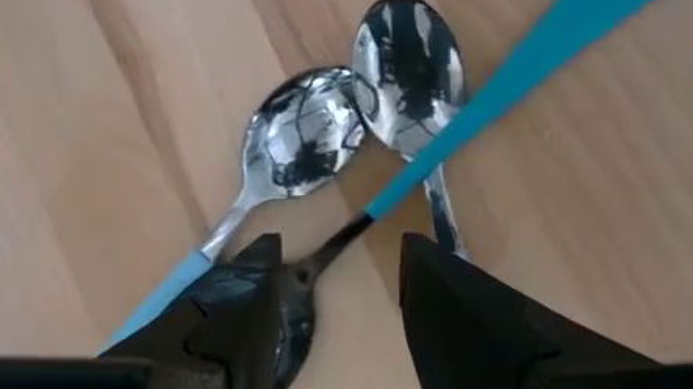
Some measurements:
Which of these two is further from the camera: the surface at 175,328, the blue-handled utensil seen at 570,7? blue-handled utensil seen at 570,7
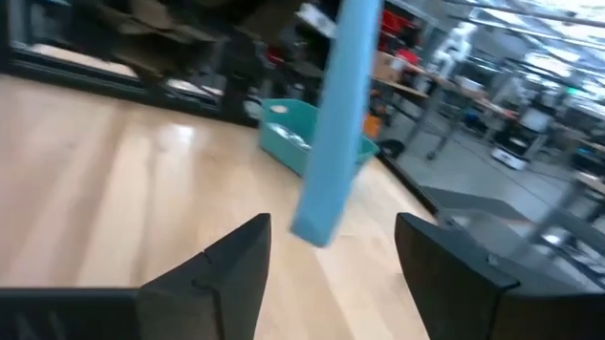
Which of these two is further from the camera: the surface at 20,149, the blue handle seen at 340,112? surface at 20,149
